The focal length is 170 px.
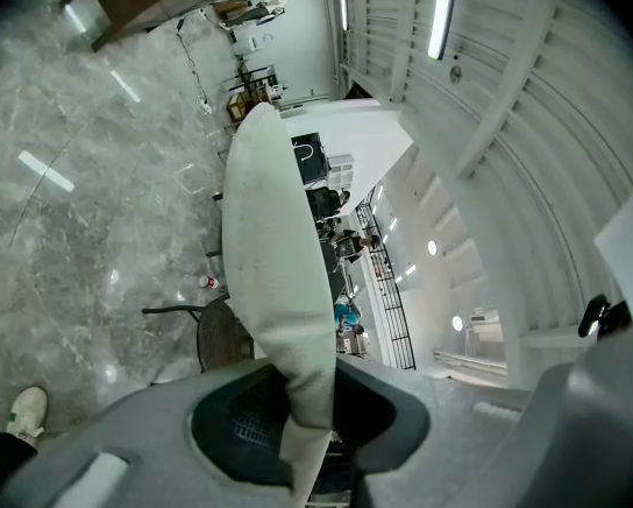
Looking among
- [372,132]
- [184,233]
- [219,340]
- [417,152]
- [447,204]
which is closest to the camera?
[219,340]

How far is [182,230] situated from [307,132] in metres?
2.56

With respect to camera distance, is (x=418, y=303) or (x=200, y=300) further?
(x=418, y=303)

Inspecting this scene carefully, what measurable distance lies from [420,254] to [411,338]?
3.47 m

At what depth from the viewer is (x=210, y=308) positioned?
0.71m

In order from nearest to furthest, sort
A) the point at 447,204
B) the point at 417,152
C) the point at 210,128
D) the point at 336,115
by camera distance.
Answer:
the point at 210,128 → the point at 336,115 → the point at 447,204 → the point at 417,152

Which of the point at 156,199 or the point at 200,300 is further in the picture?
the point at 200,300

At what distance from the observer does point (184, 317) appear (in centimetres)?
94.3

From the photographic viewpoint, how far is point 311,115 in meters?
2.41

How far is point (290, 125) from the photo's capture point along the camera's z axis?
7.998 ft

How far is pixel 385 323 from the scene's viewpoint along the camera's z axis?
6411 mm

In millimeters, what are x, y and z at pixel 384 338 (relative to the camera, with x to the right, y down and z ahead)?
(2690, 3266, 6179)

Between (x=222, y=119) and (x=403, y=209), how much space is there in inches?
301.61

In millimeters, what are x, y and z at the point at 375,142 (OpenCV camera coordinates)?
(1371, -2611, 3692)

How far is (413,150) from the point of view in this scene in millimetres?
7126

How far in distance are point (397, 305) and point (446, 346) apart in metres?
2.65

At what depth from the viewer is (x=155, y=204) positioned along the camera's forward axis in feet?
2.87

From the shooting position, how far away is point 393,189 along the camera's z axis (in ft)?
26.17

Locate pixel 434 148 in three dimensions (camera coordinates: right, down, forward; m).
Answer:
(1.589, -1.447, 1.964)

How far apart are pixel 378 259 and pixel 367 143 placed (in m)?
5.00

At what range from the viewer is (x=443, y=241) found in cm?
639.3

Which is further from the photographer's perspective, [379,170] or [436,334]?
[436,334]

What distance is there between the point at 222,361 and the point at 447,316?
7882 millimetres
